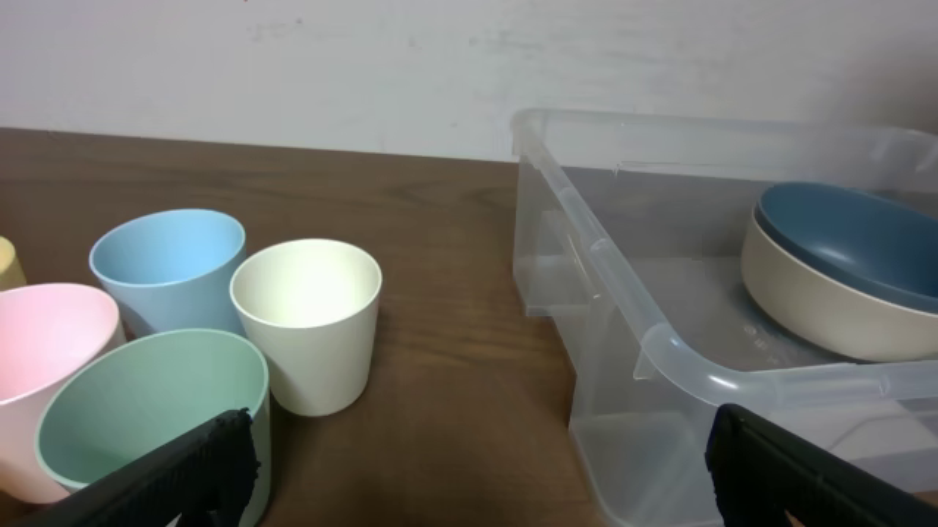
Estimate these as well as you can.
Operator: Please estimate how far the green cup near column 186, row 374 lies ahead of the gripper tips along its pointing axis. Tell me briefly.
Robot: 4.2 inches in the pointing direction.
Operator: how much to nudge the hand left or right for the green cup near column 186, row 374
Answer in a sentence.
Robot: I'd say 5.3 inches to the left.
Operator: Is the separation between the blue cup near column 164, row 261 and the tool tip below 20 inches? Return a boolean.
Robot: true
